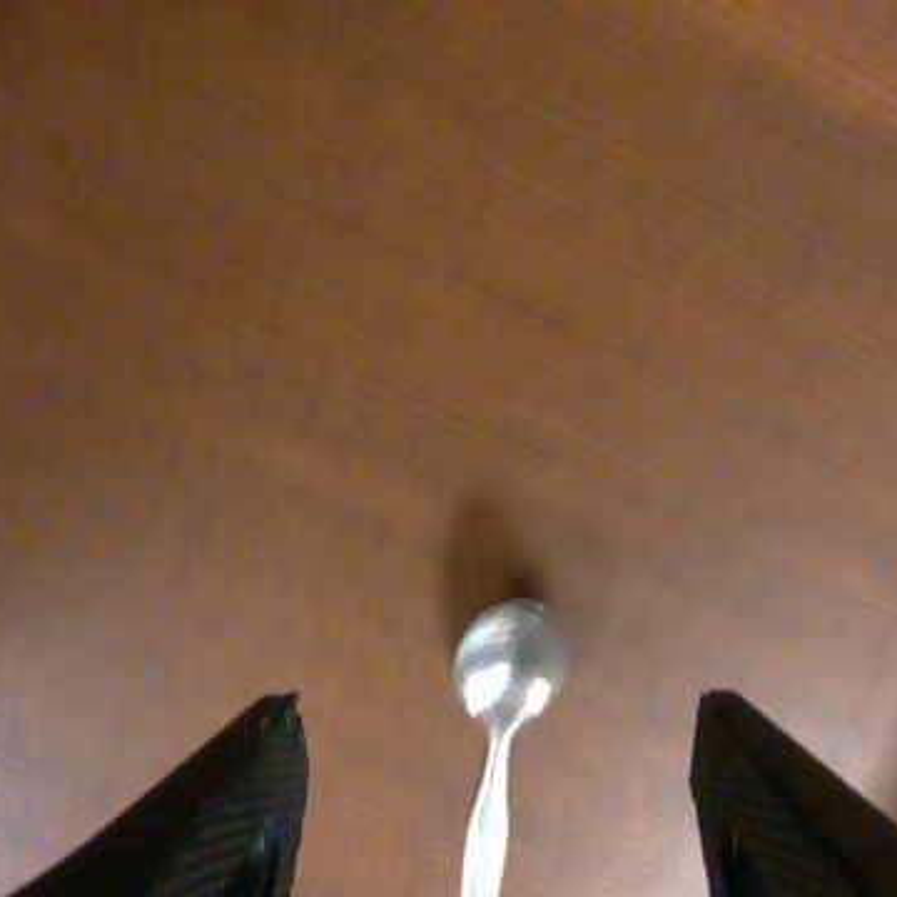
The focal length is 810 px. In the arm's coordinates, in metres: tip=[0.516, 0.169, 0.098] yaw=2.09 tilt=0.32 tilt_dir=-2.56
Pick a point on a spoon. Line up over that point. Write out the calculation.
Spoon: pixel (512, 659)
Where the gripper would land: (511, 527)
Offset right in the picture ≈ 0.001 m
Offset up in the picture ≈ -0.029 m
Picture right, in the arm's axes = (cos(yaw), sin(yaw)) = (cos(2.09), sin(2.09)) = (-0.496, 0.868)
Picture up, in the arm's axes = (-sin(yaw), cos(yaw)) = (-0.868, -0.496)
Move = offset right × picture right + offset up × picture up = 0.001 × (-0.496, 0.868) + (-0.029) × (-0.868, -0.496) = (0.025, 0.015) m
Target = tip + move = (0.516, 0.169) + (0.025, 0.015) = (0.541, 0.184) m
Distance to move = √(0.025² + 0.015²) = 0.029 m
Lined up before moving (within 0.02 m)? 0.029 ≥ 0.02, so no
